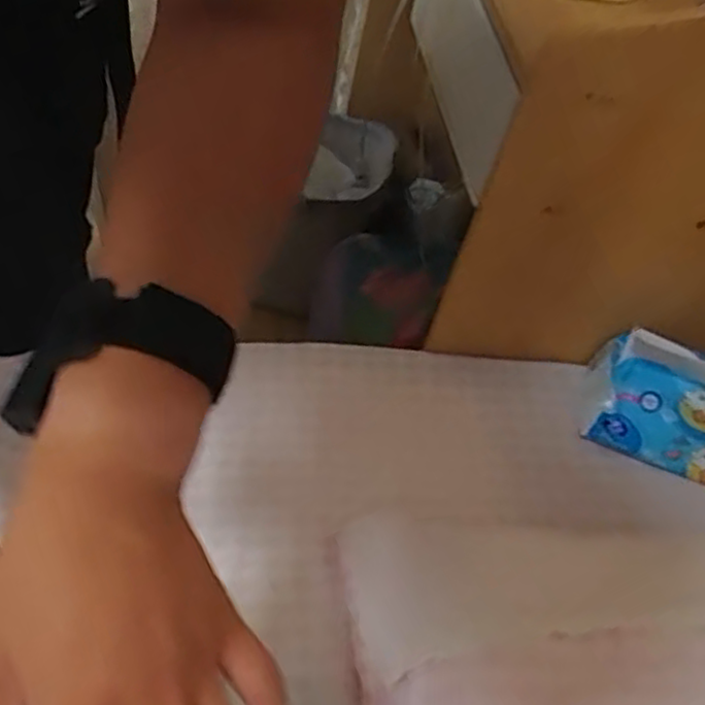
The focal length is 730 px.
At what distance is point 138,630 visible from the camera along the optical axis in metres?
0.246

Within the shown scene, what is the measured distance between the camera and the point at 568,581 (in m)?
0.484

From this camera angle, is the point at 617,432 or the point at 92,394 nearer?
the point at 92,394

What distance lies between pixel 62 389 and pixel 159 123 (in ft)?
0.420

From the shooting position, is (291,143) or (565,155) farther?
(565,155)

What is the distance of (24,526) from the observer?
25.1 centimetres

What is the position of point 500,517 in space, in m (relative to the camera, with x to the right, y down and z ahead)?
(0.116, 0.133, 0.598)

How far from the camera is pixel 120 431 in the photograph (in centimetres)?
26.7

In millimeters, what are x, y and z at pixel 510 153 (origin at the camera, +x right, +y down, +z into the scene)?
(113, -146, 546)

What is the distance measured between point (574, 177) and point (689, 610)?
298 millimetres

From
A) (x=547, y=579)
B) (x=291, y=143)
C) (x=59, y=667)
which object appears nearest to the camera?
(x=59, y=667)

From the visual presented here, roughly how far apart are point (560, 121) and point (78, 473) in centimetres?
40.4

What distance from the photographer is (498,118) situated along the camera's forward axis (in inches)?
21.81

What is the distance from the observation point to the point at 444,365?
678mm

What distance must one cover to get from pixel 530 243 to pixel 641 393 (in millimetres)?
170

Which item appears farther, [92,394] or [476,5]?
[476,5]

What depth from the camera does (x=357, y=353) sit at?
2.201 ft

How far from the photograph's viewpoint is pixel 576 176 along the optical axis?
1.767ft

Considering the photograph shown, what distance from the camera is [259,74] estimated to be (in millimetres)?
305

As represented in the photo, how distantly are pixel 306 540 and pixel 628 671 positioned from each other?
0.228m

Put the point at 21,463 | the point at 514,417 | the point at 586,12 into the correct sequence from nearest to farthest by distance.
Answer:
the point at 21,463 < the point at 586,12 < the point at 514,417

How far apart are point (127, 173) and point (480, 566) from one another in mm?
345

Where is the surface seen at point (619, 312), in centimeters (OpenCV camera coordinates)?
(23.5, -3.6, 67.5)
